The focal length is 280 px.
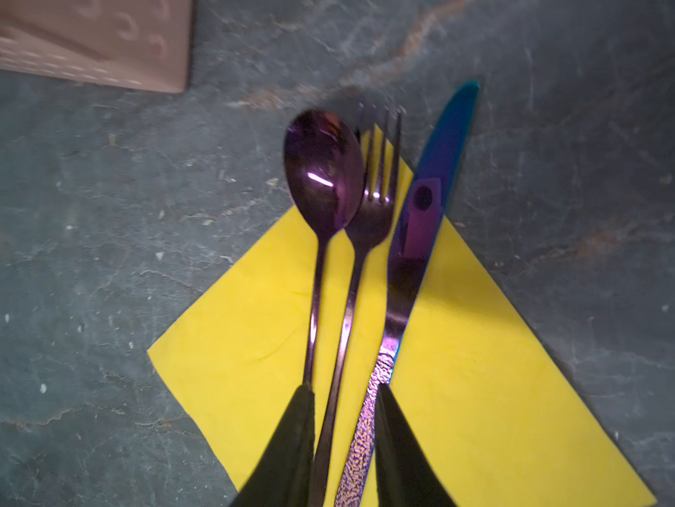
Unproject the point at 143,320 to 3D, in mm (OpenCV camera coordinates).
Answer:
(-129, 42, 194)

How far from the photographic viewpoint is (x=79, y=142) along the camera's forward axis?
184 millimetres

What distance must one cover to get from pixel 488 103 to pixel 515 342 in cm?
10.2

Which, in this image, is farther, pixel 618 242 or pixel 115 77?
pixel 115 77

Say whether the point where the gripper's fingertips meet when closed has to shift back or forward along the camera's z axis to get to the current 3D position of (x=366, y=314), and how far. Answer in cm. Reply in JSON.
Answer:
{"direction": "forward", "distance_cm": 5.2}

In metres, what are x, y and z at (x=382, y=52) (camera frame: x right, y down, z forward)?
(0.021, -0.087, 0.127)

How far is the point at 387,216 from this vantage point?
135 mm

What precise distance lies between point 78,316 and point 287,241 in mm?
177

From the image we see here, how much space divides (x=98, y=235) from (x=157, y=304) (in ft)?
0.20

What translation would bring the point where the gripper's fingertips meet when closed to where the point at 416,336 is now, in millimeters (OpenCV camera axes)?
(39, -8, 47)

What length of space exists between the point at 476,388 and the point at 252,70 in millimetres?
187

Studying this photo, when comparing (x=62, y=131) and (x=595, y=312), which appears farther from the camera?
(x=62, y=131)

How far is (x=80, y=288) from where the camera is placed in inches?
8.10

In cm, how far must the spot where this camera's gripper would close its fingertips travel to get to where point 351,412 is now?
7.3

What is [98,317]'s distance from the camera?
0.673 feet

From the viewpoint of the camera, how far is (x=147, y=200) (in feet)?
0.58

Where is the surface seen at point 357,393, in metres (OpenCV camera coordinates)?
(0.011, 0.071, 0.157)

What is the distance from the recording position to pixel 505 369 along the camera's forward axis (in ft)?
0.44

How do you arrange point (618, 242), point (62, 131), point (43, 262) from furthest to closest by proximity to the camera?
point (43, 262)
point (62, 131)
point (618, 242)

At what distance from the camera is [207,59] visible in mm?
150

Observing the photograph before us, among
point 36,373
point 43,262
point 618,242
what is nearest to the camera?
point 618,242

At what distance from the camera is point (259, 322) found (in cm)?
16.7

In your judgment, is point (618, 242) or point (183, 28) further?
point (183, 28)

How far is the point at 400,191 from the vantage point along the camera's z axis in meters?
0.13

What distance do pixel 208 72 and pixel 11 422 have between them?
0.33m

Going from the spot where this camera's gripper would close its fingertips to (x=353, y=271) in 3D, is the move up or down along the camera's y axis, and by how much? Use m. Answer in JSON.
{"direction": "up", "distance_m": 0.039}

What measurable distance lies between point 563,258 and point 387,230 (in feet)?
0.25
